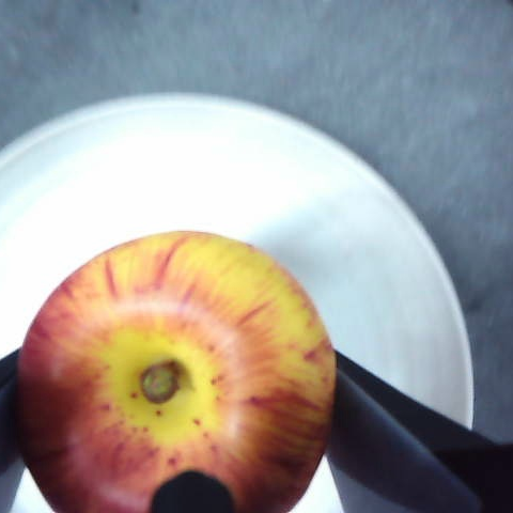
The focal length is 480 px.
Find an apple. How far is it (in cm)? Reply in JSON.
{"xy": [179, 355], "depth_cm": 9.2}
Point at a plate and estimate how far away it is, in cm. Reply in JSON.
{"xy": [111, 173], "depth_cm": 19.1}
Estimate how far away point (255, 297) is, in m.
0.09
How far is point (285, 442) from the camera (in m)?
0.09
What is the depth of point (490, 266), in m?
0.19
